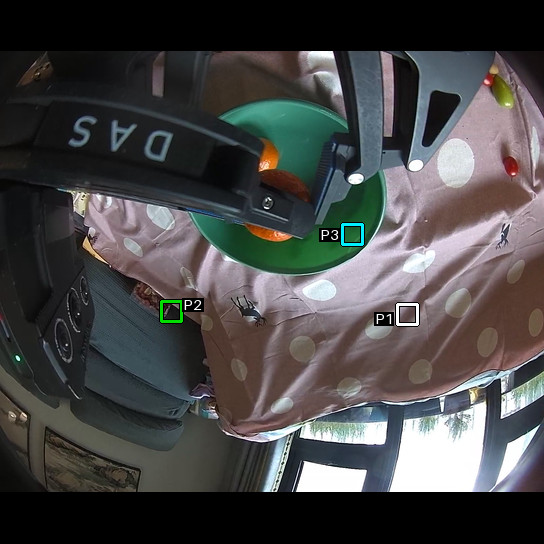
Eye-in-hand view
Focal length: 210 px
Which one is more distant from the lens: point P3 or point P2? point P2
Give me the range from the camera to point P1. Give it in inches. 14.4
